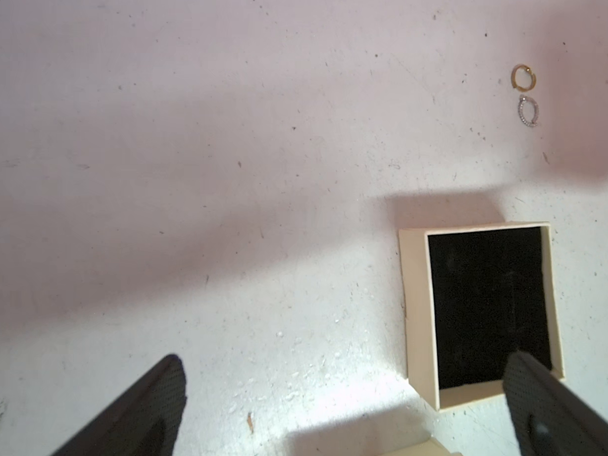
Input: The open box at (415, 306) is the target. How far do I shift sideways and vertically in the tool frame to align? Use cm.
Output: You'd move 3.9 cm right and 4.8 cm down.
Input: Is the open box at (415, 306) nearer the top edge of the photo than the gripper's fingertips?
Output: Yes.
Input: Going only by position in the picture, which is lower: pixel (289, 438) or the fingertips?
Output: In the picture, pixel (289, 438) appears lower than the fingertips.
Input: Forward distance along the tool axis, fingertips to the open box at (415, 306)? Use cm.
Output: 7.2 cm from the fingertips.
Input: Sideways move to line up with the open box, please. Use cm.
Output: Best guess: 3.9 cm right.
